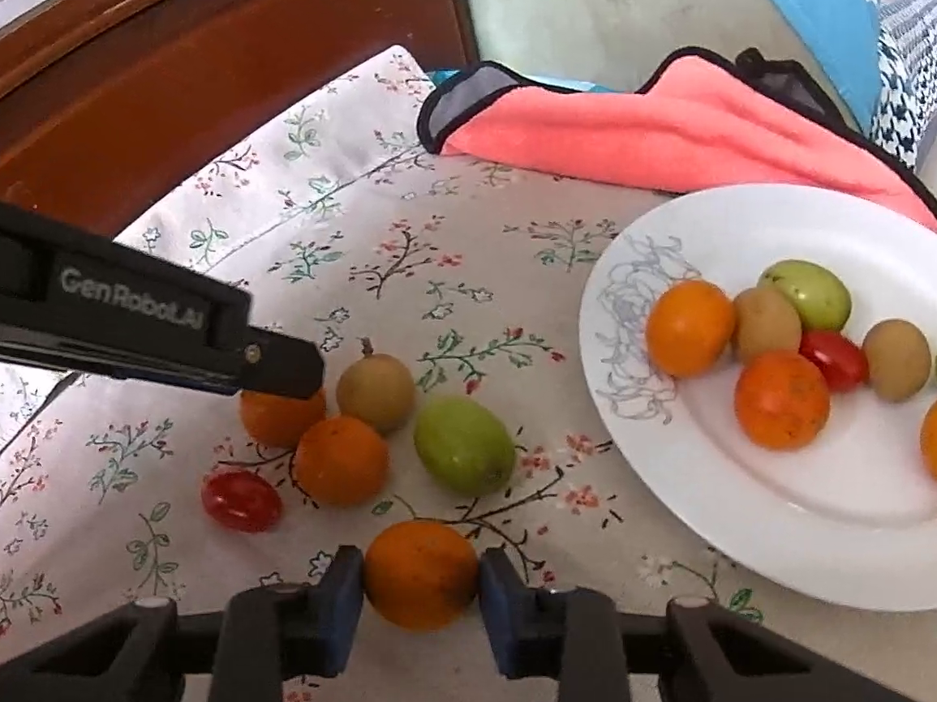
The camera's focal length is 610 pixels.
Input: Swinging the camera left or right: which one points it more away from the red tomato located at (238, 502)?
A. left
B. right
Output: B.
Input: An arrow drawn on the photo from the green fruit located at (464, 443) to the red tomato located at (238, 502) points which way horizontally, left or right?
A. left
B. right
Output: A.
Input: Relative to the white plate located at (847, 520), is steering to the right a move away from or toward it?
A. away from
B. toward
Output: B.
